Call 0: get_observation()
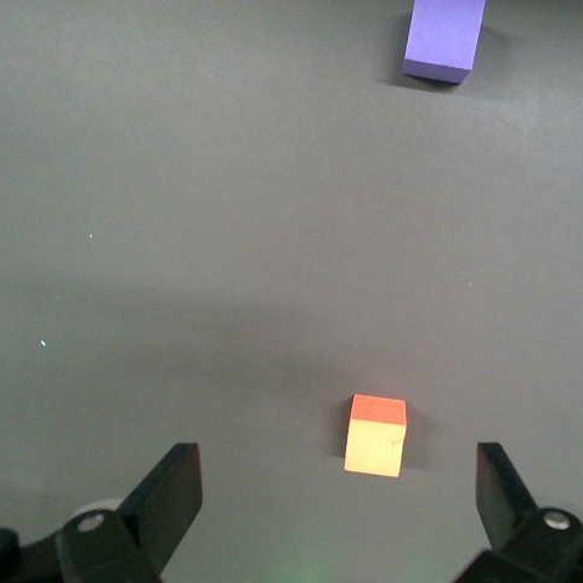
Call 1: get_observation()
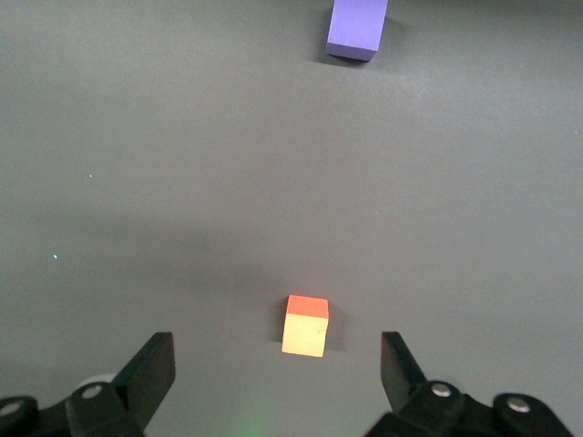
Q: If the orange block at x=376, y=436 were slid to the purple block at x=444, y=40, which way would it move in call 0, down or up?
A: up
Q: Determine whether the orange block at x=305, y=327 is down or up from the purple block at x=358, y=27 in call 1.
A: down
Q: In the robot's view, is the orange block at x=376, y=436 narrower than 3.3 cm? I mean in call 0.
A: no
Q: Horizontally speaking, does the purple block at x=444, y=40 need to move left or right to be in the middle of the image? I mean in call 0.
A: left
